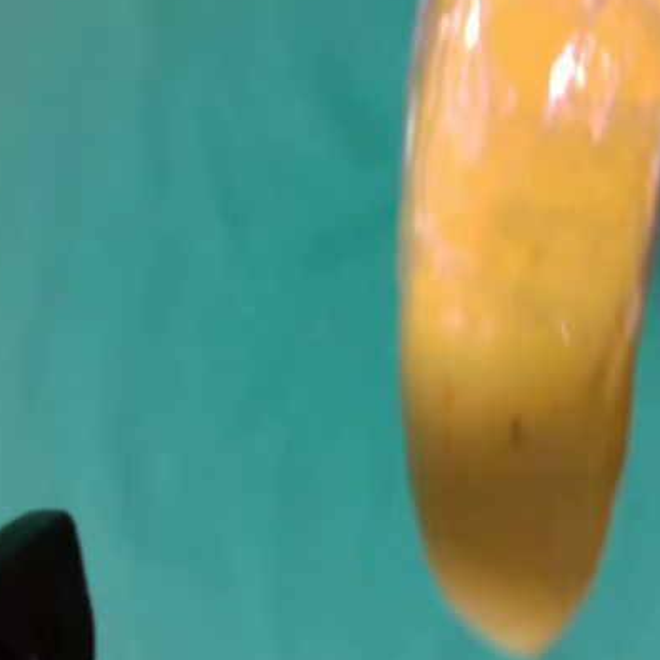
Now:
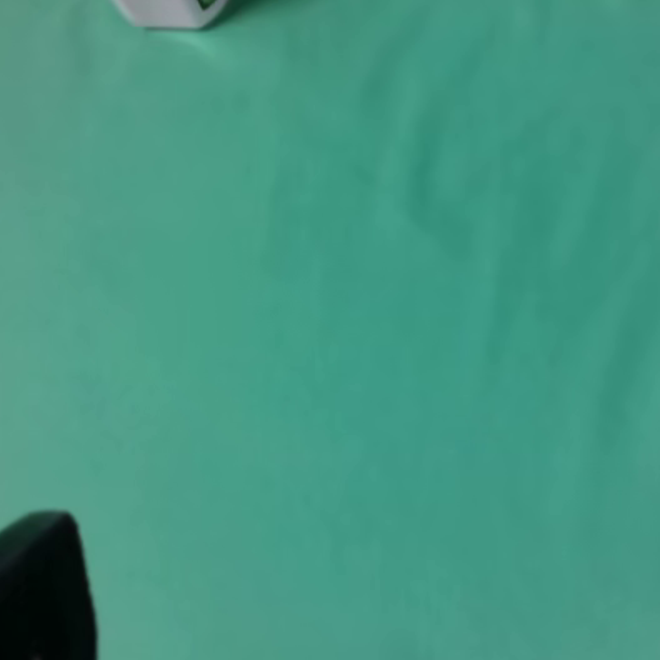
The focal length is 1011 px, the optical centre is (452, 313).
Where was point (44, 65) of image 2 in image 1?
out of view
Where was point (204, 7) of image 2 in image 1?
out of view
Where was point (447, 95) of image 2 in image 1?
[136, 351]
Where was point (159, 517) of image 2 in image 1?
out of view
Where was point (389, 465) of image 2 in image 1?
out of view
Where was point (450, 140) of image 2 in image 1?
[160, 414]
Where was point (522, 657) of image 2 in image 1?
out of view
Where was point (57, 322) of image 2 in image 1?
out of view
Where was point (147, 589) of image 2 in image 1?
out of view
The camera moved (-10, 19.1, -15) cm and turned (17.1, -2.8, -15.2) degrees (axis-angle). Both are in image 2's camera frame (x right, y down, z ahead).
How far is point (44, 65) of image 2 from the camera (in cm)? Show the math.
In image 1: out of view, so can't triangulate
Depth: about 50.1 cm
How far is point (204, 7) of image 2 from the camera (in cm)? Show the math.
In image 1: out of view, so can't triangulate
Depth: about 48.9 cm
